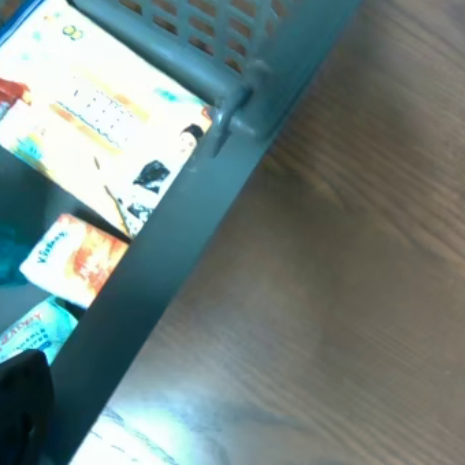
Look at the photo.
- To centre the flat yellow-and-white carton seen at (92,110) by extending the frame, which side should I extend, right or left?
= left
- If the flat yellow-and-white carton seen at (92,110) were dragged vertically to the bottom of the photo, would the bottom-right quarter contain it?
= no
